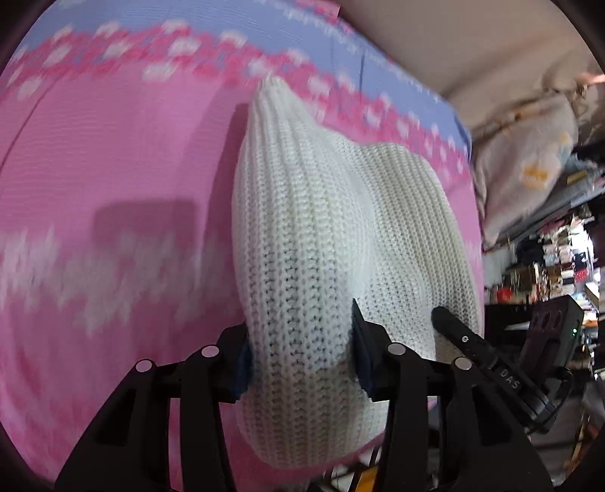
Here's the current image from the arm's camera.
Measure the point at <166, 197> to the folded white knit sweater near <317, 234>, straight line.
Estimated: 0.134 m.
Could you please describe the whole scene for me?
A black gripper is holding a white knitted garment over a surface covered with a pink and blue floral cloth. To the right, a pale cushion-like item with a yellowish pattern and a blurry, cluttered area are visible in the background.
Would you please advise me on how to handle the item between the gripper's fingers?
Grip it gently and lift it slowly so the knit does not snag or stretch.
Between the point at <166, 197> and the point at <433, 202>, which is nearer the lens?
It looks like the point at <166, 197> is nearer.
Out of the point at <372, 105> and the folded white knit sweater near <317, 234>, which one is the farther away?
The point at <372, 105>, I'd say.
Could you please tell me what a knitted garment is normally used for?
Wearing to keep warm.
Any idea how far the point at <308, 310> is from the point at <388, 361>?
Just about 0.040 m.
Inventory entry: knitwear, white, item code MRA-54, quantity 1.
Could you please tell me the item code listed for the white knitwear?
The item code listed for the white knitwear is MRA-54.
